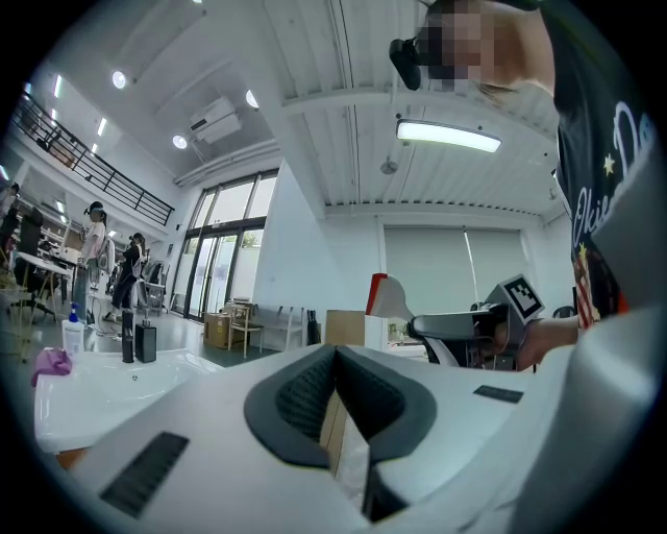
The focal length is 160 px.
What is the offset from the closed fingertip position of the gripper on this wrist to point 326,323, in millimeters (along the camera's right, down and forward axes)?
(-71, 925, 2238)

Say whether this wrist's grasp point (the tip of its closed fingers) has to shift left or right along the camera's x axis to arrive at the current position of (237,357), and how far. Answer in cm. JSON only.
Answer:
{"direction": "left", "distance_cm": 120.1}

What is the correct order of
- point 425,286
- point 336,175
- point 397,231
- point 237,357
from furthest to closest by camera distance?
1. point 397,231
2. point 425,286
3. point 336,175
4. point 237,357

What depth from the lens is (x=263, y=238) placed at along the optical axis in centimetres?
304.3

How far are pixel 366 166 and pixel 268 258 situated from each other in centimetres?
229.8

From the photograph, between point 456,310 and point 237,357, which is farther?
point 456,310

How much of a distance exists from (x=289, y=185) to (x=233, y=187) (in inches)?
93.30

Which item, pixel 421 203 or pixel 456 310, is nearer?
pixel 456 310

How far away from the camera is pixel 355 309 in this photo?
237.8 centimetres

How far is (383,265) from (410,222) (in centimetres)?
103.7

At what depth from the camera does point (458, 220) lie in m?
2.541

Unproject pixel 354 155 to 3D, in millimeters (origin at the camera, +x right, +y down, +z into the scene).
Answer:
(306, -1339, 1761)

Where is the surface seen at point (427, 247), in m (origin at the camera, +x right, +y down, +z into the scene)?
(1.764, -0.248, 2.581)

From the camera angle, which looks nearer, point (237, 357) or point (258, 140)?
point (237, 357)

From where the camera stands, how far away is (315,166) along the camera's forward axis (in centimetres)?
195.7

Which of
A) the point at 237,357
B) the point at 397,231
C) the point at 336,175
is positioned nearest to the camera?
the point at 237,357

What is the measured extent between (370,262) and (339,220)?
38.28 inches

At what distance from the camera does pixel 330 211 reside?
9.284 feet

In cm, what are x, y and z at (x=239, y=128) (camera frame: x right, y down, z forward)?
(-249.9, -362.5, 314.4)

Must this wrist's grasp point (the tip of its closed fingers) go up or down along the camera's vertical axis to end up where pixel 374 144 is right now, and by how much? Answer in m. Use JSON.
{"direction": "up", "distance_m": 1.441}

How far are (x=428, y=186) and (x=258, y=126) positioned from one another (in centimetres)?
442.2

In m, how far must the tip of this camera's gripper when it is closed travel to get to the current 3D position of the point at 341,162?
2.254

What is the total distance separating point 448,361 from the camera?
0.137 metres

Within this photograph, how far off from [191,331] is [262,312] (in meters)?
1.726

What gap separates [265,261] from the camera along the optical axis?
2.879 meters

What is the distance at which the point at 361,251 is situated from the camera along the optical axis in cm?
263.2

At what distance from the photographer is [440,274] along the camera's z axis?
7.932ft
